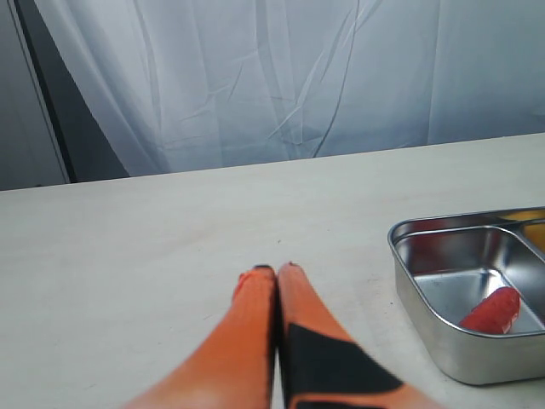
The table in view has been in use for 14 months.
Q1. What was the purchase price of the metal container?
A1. The price of the metal container cannot be determined from the photo.

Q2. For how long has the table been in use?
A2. The table has been in use for 14 months.

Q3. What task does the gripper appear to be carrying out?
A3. Moving small red objects

Q4. Find the distance between the box @ 426,319 and the spot at pixel 255,46. Give it in centimetres.
A4. About 54.0 cm.

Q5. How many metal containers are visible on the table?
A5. There is one metal container visible on the table.

